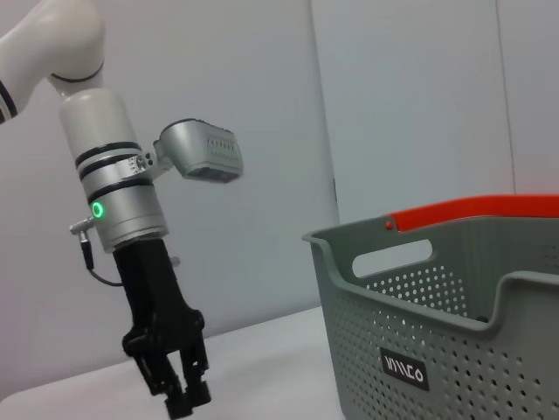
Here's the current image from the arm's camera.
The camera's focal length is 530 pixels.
**depth from camera for the bin located at (437, 325)
(Unit: inches) No need to be exact.**
14

**depth from camera for the spot at pixel (448, 370)
(Unit: inches) No need to be exact.**
14

**depth from camera for the spot at pixel (65, 29)
(Unit: inches) No need to be exact.**
19

**depth from camera for the spot at pixel (249, 245)
(Unit: inches) No need to be exact.**
37

**depth from camera for the spot at pixel (365, 348)
(Unit: inches) No need to be exact.**
18

**depth from camera for the spot at pixel (131, 57)
(Unit: inches) No need to be exact.**
34

**From the camera, how far is the spot at pixel (41, 148)? (Unit: inches) No need to be exact.**
33

